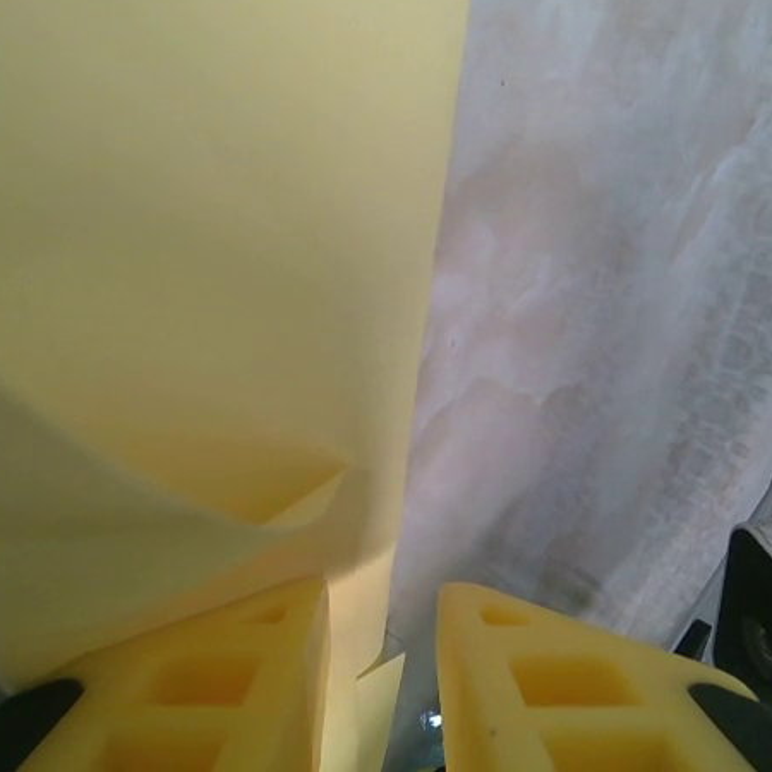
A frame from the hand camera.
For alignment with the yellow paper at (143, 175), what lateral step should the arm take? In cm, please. left by 2.0
